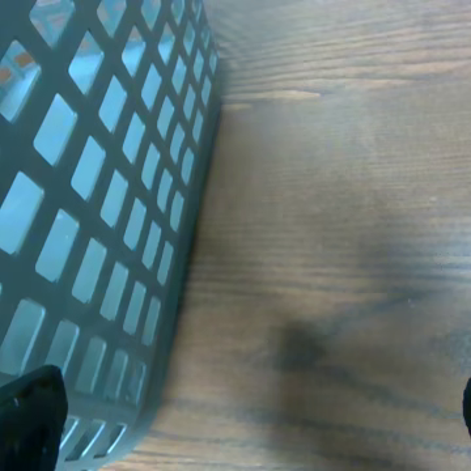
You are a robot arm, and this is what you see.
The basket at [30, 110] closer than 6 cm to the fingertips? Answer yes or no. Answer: No
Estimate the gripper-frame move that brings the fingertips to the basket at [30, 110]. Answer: Left 7.5 cm / up 4.9 cm / forward 7.0 cm
